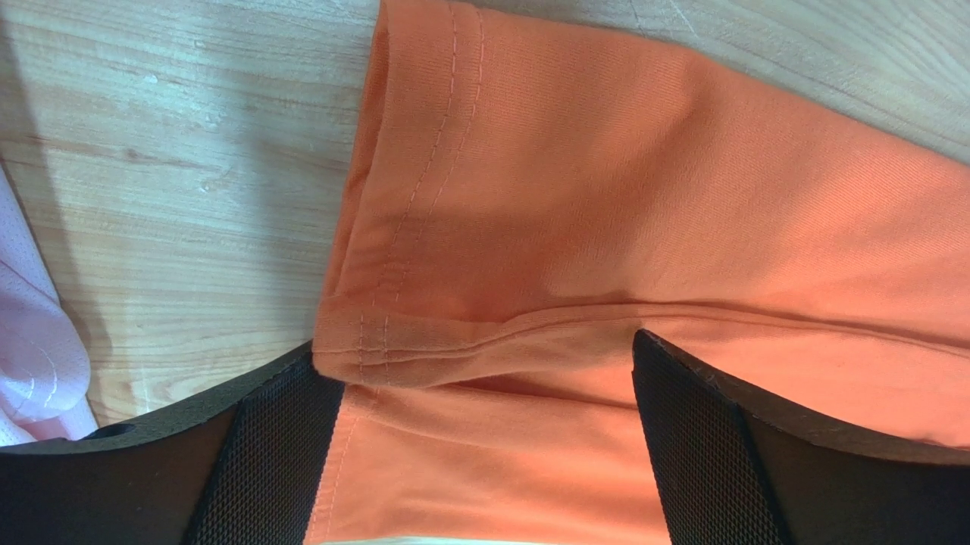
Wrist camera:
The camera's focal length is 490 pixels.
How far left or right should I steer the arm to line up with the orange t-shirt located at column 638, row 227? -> 4 centimeters to the right
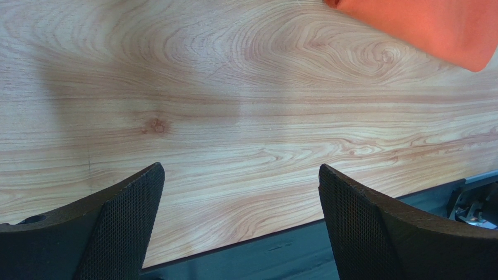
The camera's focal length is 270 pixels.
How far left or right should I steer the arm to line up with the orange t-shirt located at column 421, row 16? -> 13 centimeters to the right
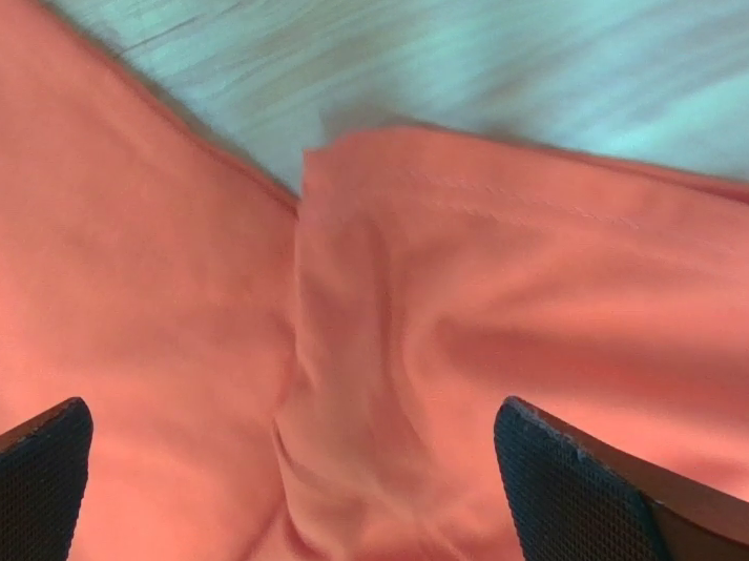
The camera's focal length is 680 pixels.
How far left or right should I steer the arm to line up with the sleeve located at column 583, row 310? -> 8 centimeters to the right
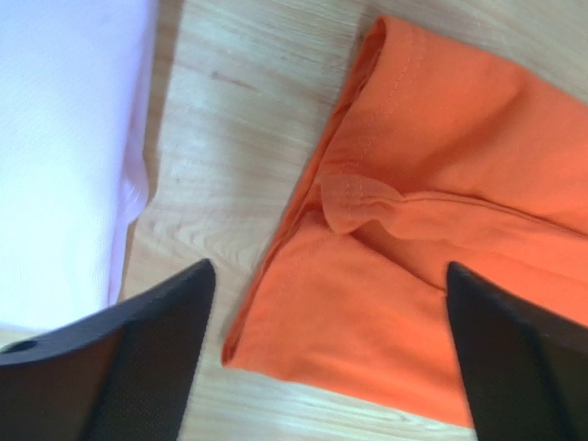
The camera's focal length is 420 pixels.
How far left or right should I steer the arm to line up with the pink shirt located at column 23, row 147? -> 12 centimeters to the left
